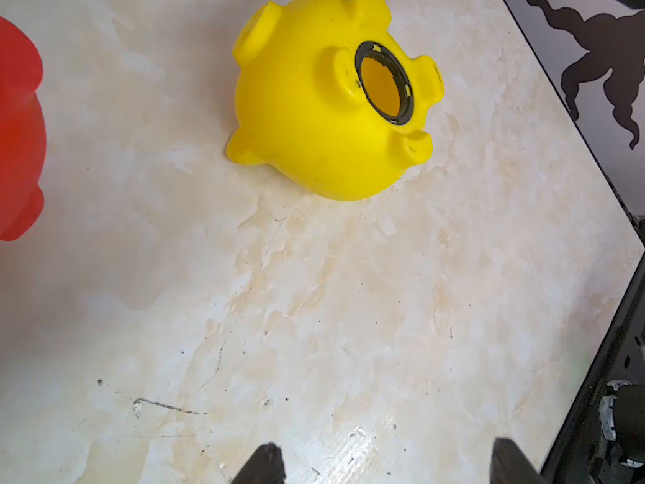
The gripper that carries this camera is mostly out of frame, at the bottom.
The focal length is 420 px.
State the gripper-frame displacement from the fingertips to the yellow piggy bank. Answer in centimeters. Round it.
left by 2 cm, up by 5 cm, forward by 14 cm
